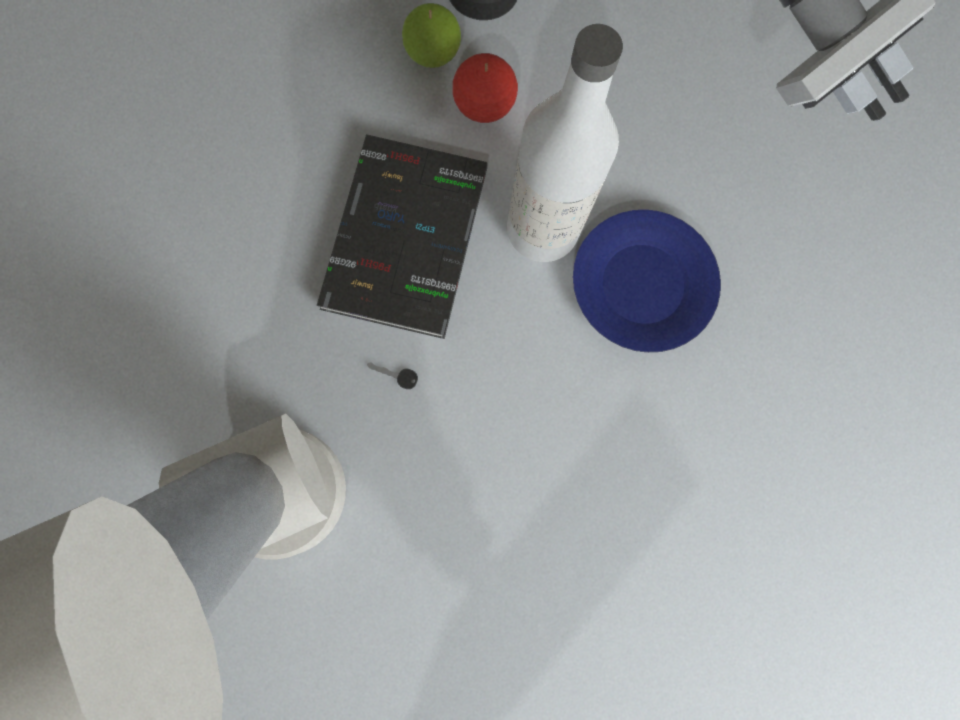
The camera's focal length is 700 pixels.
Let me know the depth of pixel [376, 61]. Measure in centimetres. I'd say 76.0 cm.
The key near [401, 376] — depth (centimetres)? It's 69.1 cm away.
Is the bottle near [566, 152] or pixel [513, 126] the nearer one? the bottle near [566, 152]
